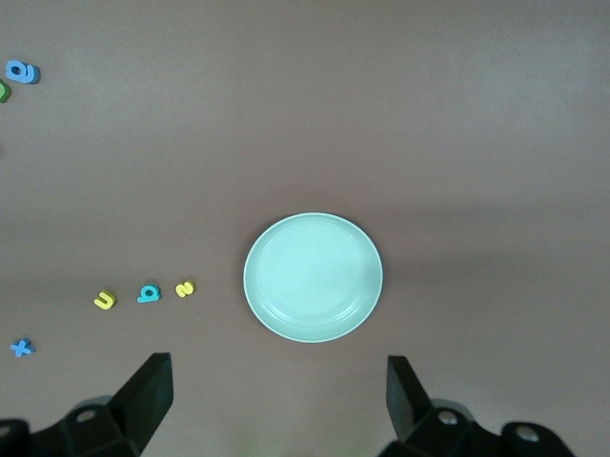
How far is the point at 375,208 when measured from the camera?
1.733ft

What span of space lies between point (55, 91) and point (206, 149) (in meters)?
0.20

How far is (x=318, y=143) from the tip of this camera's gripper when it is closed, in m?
0.38

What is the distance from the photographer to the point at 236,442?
2.053 feet

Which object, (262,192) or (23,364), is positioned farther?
(23,364)

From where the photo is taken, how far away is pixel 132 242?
529mm

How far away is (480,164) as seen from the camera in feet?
1.69

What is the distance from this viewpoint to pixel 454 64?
481 millimetres

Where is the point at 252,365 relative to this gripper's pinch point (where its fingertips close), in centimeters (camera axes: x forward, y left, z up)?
(42.4, 7.7, -15.6)

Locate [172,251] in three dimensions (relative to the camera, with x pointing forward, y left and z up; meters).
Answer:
(0.535, 0.195, -0.032)

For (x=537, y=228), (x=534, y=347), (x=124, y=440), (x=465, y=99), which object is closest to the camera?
(x=124, y=440)

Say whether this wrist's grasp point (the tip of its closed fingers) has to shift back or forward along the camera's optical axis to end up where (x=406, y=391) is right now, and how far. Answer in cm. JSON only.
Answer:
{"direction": "back", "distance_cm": 4.4}

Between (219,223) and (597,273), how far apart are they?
580 mm

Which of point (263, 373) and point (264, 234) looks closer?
point (264, 234)

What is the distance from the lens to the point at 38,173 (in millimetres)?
500

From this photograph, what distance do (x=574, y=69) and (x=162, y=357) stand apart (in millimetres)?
599

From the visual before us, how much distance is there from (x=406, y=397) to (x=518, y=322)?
1.852 ft

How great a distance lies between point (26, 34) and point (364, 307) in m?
0.57

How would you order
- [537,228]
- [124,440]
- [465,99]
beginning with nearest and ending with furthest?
[124,440] < [465,99] < [537,228]

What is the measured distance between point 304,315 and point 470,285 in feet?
0.85

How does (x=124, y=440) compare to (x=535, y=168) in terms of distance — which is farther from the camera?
(x=535, y=168)

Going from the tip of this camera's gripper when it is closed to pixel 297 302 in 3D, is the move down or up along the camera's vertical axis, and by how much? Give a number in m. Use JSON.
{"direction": "down", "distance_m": 0.050}

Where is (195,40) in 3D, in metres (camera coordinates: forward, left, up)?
(0.464, 0.141, 0.240)

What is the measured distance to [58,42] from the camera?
459 mm

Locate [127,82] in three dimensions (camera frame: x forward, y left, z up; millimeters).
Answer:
(474, 233, 191)

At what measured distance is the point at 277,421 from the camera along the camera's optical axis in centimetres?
61.7

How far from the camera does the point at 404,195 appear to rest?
524mm
